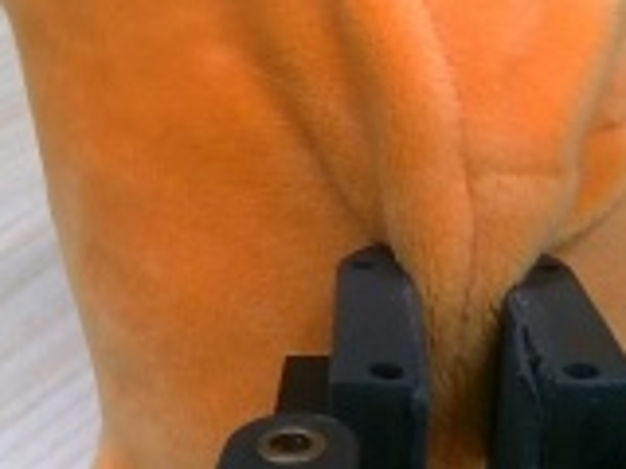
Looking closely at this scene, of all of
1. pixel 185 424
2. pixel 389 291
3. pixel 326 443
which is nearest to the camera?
pixel 326 443

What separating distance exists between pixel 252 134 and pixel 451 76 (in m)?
0.023

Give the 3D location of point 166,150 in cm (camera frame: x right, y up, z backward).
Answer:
(-1.7, 1.0, -10.1)

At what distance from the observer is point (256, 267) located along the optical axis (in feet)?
0.330

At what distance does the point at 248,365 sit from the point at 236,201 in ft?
0.067

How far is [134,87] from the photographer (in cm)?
11.2

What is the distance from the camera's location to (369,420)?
2.94 inches

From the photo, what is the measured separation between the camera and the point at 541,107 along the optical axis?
0.290ft

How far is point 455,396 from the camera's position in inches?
3.75

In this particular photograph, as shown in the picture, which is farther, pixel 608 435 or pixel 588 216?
pixel 588 216

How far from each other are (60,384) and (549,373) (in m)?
0.142

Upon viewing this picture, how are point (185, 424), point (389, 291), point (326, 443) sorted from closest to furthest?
1. point (326, 443)
2. point (389, 291)
3. point (185, 424)

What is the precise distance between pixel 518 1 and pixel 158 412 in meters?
0.070

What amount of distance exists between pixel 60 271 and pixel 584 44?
0.153m

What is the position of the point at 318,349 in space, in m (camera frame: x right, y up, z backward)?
(0.001, -0.014, -0.103)

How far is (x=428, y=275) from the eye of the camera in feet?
0.299

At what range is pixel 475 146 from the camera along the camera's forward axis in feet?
0.290

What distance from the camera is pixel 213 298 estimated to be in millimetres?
102

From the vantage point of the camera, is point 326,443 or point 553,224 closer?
point 326,443

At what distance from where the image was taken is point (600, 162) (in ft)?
0.311

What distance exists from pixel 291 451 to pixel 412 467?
0.042 ft

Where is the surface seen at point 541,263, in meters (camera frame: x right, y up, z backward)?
(0.026, -0.003, -0.095)

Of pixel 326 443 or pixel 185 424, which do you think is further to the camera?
pixel 185 424
